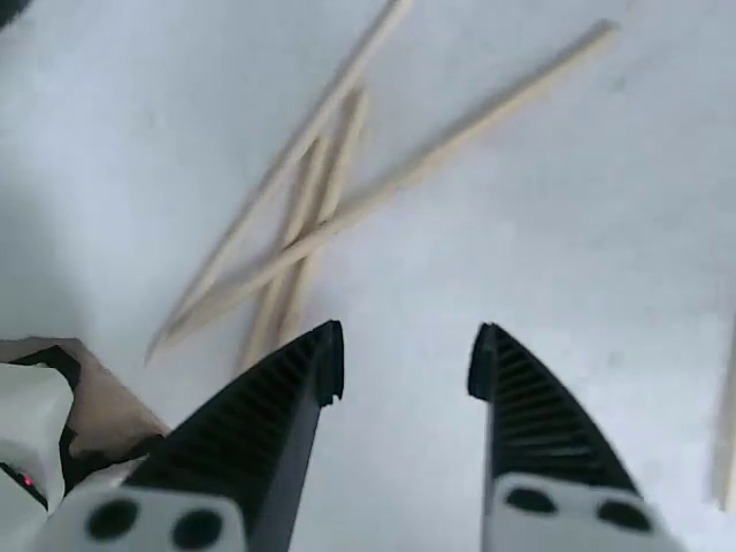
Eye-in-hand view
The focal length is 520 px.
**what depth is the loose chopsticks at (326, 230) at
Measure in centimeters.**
About 19.5 centimeters.

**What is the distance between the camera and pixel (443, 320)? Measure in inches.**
About 7.6 inches.

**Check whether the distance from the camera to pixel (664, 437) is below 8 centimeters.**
No.

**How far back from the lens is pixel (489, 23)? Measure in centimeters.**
About 18.3 centimeters.

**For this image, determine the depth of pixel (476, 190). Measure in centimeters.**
About 18.8 centimeters.

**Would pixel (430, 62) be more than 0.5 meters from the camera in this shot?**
No.

